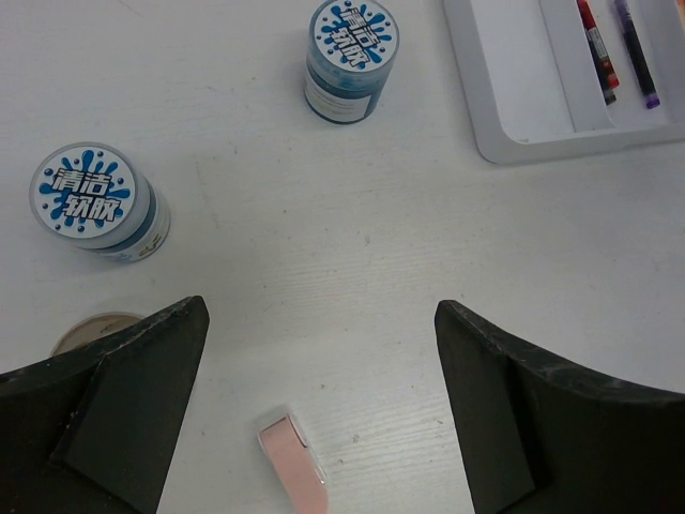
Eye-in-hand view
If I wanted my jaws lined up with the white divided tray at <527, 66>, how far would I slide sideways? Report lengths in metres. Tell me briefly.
0.179 metres to the right, approximately.

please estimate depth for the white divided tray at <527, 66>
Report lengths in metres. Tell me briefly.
Maybe 0.379 metres.

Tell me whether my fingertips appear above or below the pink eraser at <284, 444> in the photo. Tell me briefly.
In the photo, the fingertips are above the pink eraser at <284, 444>.

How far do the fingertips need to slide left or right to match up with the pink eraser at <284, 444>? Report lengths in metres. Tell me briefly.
0.028 metres to the left, approximately.

